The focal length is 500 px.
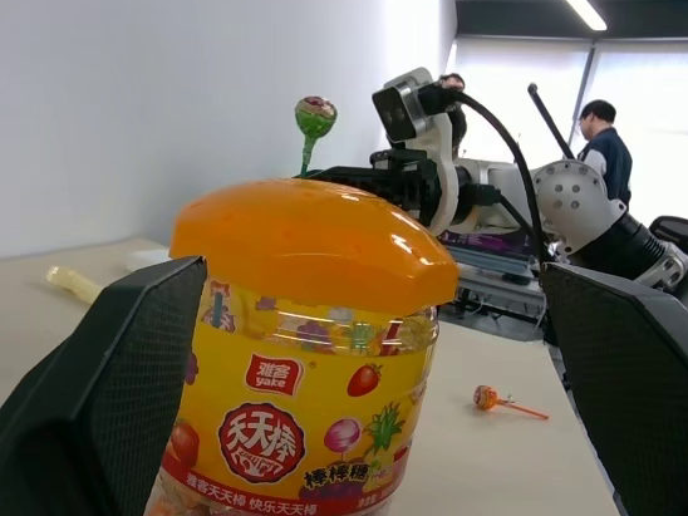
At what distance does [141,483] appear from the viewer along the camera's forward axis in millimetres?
72

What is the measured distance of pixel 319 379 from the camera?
16.0 centimetres

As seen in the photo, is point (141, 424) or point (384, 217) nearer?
point (141, 424)

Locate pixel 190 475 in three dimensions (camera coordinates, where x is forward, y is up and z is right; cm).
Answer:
(17.2, -7.6, -5.3)

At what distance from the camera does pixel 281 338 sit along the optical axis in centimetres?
15.8

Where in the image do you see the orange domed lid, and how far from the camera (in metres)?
(313, 240), 0.158 metres

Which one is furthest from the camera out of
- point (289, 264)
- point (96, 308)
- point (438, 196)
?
point (438, 196)

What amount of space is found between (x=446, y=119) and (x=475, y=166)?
0.179 feet

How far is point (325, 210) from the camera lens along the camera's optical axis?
0.172m

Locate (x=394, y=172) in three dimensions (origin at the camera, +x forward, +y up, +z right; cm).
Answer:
(33.6, 5.8, 3.5)

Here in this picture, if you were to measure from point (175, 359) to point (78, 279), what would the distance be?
0.553 m

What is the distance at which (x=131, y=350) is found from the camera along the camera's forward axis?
6.6 centimetres

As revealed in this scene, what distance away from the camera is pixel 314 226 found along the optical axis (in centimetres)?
16.3

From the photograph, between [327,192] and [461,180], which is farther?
[461,180]

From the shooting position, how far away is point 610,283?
0.083 meters

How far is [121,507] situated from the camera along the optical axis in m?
0.066

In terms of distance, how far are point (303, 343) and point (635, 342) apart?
0.342ft

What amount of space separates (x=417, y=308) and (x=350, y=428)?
0.047m
